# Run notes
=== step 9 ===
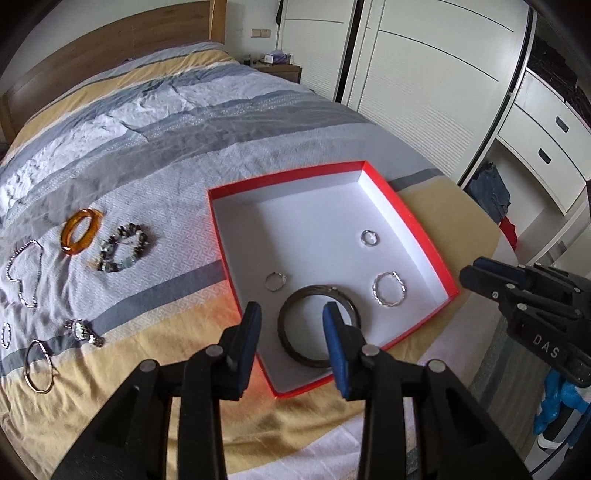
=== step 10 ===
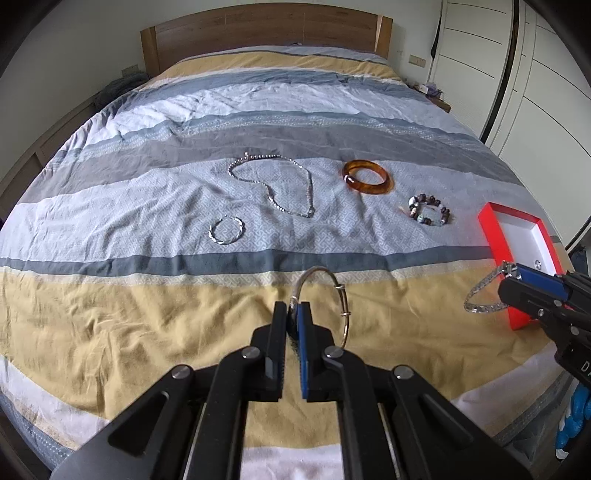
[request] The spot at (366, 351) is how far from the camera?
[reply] 7.1 in
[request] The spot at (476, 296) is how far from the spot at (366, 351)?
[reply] 6.6 in
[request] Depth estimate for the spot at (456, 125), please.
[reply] 23.0 in
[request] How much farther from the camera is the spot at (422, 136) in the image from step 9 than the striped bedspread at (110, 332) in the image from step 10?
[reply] 28.7 in
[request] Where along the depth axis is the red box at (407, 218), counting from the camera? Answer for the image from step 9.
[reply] 9.4 in
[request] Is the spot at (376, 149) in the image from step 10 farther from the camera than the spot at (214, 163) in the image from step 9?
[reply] Yes
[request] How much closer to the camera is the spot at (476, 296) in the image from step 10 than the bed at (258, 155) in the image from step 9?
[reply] 4.2 in
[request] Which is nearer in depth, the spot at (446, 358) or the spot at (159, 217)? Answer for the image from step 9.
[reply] The spot at (446, 358)
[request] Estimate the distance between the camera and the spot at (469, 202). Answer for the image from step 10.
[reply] 12.1 in
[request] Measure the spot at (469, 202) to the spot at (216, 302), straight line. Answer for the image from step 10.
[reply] 16.5 in
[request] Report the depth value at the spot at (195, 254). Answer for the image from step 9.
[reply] 8.6 in
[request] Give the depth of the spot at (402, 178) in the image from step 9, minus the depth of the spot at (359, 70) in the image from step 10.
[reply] -24.9 in
